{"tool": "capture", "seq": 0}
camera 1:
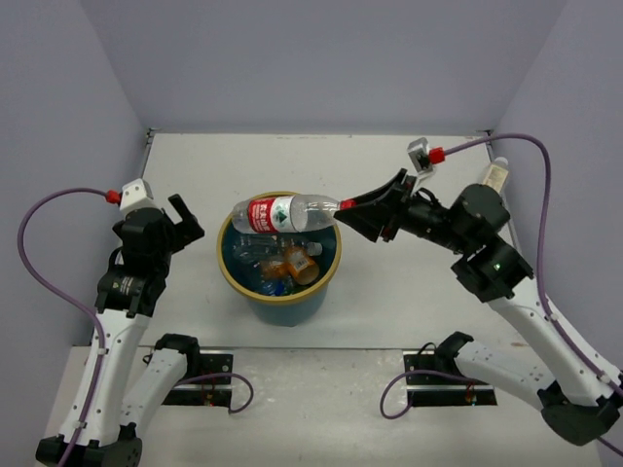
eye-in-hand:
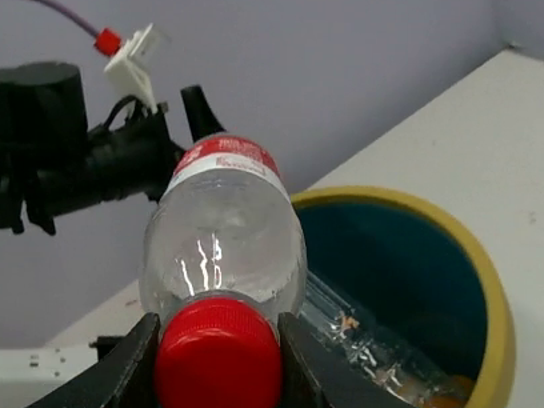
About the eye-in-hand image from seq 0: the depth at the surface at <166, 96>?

Seen from the camera, the surface at <166, 96> lies at a depth of 0.754 m.

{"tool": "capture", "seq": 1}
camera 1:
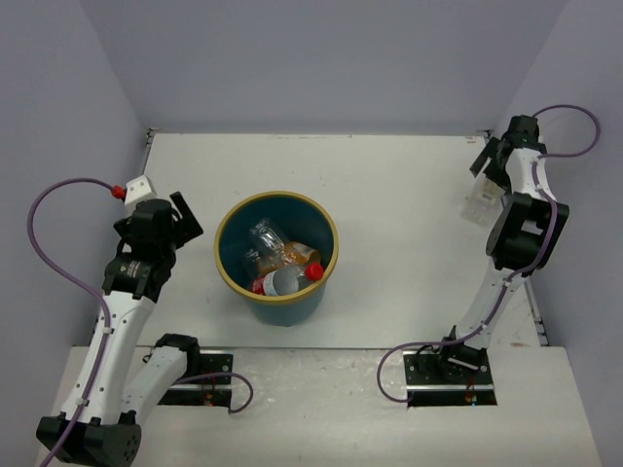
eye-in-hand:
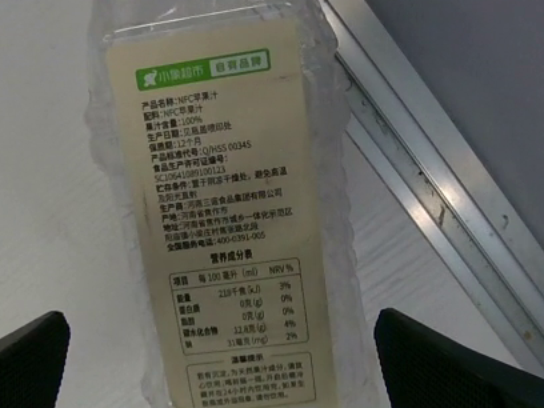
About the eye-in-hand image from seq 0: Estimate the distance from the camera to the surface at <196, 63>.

The surface at <196, 63> lies at roughly 0.755 m from the camera.

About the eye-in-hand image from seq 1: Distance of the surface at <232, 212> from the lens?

Measured from the camera, the surface at <232, 212> is 0.142 m away.

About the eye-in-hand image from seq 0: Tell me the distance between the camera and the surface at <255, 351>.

The distance between the lens and the surface at <255, 351> is 0.119 m.

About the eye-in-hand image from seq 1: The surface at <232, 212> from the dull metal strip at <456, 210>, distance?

The segment joining the surface at <232, 212> and the dull metal strip at <456, 210> has a length of 0.127 m.

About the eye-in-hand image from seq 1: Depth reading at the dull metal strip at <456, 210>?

The dull metal strip at <456, 210> sits 0.232 m from the camera.

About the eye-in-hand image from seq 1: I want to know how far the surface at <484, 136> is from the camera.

The z-distance from the camera to the surface at <484, 136> is 0.227 m.

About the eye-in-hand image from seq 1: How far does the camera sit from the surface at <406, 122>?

Relative to the camera, the surface at <406, 122> sits at a depth of 0.228 m.

